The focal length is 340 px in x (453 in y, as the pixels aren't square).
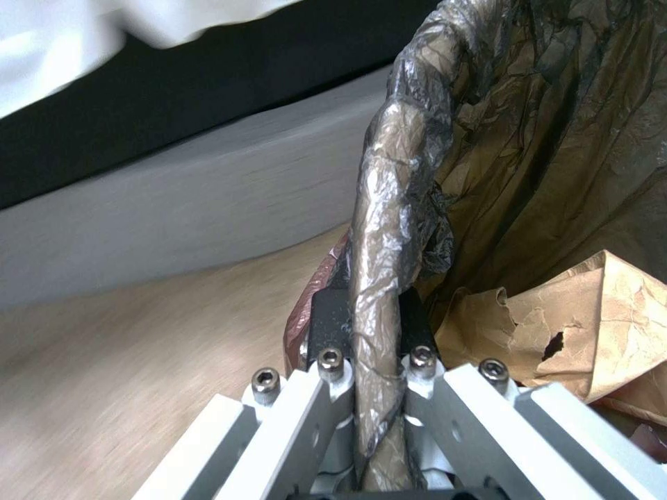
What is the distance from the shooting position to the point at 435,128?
11.9 centimetres

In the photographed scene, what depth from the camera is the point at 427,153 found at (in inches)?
4.64

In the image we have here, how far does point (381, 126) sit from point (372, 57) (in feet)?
1.305

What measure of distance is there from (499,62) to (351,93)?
34.9 cm

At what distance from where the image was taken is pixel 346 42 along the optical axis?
445 mm

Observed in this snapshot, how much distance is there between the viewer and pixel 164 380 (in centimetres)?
49.5

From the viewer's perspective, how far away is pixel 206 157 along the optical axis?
446 millimetres

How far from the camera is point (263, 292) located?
545mm

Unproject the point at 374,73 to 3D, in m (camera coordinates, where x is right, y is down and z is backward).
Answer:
(0.059, -0.191, -0.481)

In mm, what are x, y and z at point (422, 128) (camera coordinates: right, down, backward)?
(30, -32, -114)

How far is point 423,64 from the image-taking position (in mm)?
119

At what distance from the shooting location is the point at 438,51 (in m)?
0.121

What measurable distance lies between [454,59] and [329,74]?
0.360m

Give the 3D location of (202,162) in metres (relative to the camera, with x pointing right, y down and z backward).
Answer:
(-0.171, -0.090, -0.447)

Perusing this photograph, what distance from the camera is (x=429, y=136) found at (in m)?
0.118
